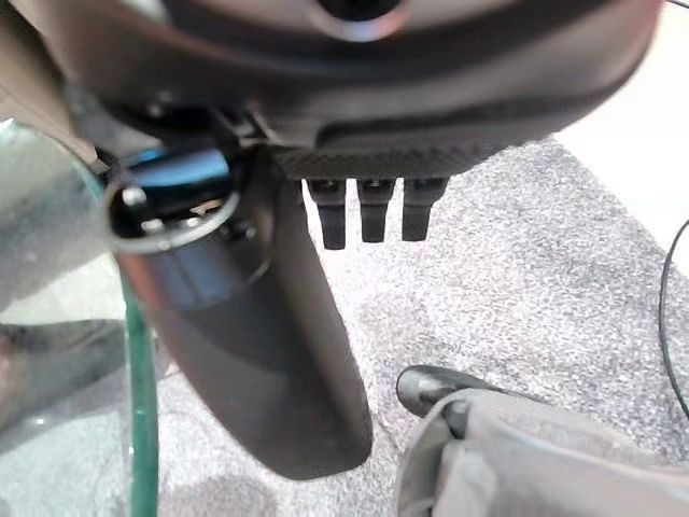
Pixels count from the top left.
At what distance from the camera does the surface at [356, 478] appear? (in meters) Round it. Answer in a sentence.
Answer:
The range from the camera to the surface at [356, 478] is 0.41 meters.
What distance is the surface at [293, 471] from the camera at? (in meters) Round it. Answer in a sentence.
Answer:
From where the picture was taken, the surface at [293, 471] is about 0.09 meters away.
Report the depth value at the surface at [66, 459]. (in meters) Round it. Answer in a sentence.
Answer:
The distance between the lens and the surface at [66, 459] is 0.52 meters.
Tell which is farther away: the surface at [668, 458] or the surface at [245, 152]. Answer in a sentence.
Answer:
Comparing the surface at [668, 458] with the surface at [245, 152], the object at greater depth is the surface at [668, 458].
